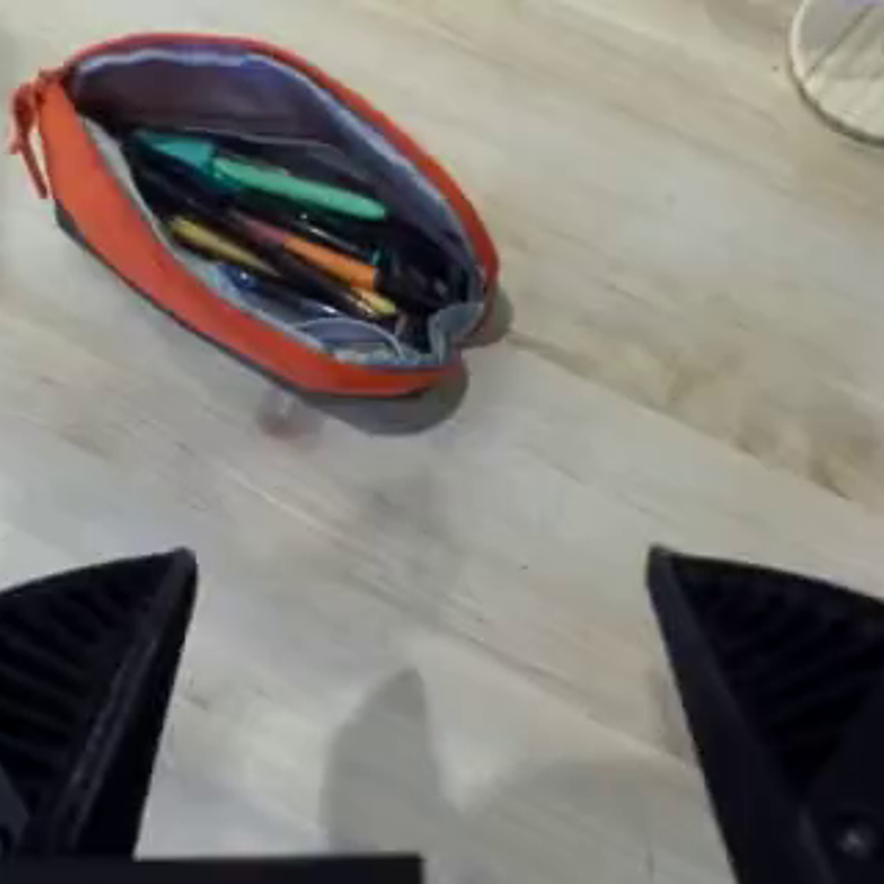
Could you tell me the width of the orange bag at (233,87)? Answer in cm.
12.0cm
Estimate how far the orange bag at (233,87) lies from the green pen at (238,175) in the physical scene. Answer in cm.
5.0cm
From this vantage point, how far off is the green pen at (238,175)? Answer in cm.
47.3cm
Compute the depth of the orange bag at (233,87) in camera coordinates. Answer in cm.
42.9cm
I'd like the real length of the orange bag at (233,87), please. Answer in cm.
20.5cm
